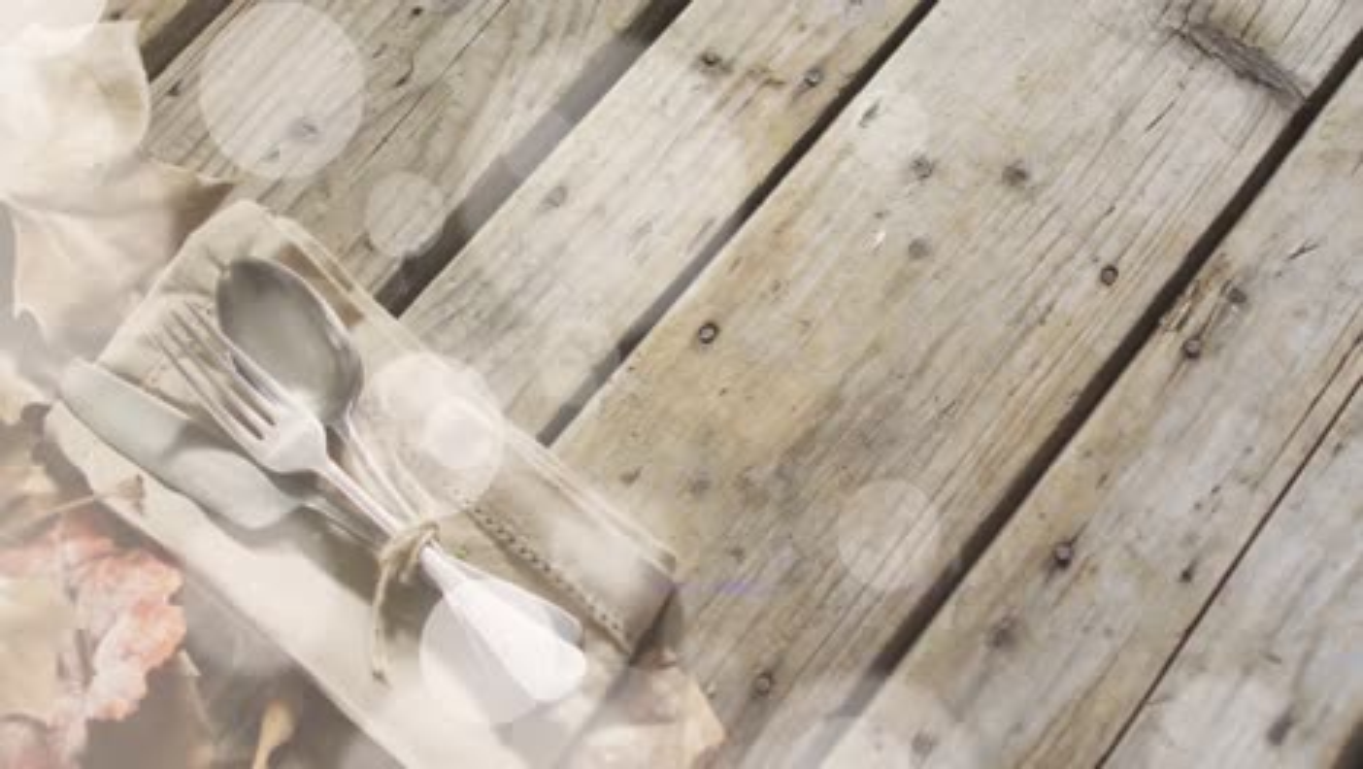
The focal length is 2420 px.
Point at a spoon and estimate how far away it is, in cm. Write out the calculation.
Location: (333, 388)
Opposite edges: (231, 266), (575, 645)
Apparent span = √((575 − 231)² + (645 − 266)²) = 512 px
True span ≈ 18.7 cm
Distance from the camera = focal length × true span / apparent span = 2420 × 18.7 / 512 = 88.4 cm
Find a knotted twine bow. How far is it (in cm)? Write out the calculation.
Location: (388, 575)
Opposite edges: (371, 671), (420, 522)
Apparent span = √((420 − 371)² + (671 − 522)²) = 157 px
True span ≈ 5.5 cm
Distance from the camera = focal length × true span / apparent span = 2420 × 5.5 / 157 = 84.8 cm
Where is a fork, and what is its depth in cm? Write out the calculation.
Location: (310, 455)
Opposite edges: (167, 330), (575, 688)
Apparent span = √((575 − 167)² + (688 − 330)²) = 543 px
True span ≈ 19.3 cm
Distance from the camera = focal length × true span / apparent span = 2420 × 19.3 / 543 = 86.0 cm
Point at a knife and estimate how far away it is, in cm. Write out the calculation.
Location: (184, 452)
Opposite edges: (62, 380), (362, 537)
Apparent span = √((362 − 62)² + (537 − 380)²) = 339 px
True span ≈ 12.2 cm
Distance from the camera = focal length × true span / apparent span = 2420 × 12.2 / 339 = 87.1 cm
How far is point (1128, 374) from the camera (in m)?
0.943
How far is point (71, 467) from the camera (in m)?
0.898
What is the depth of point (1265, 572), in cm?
91.6
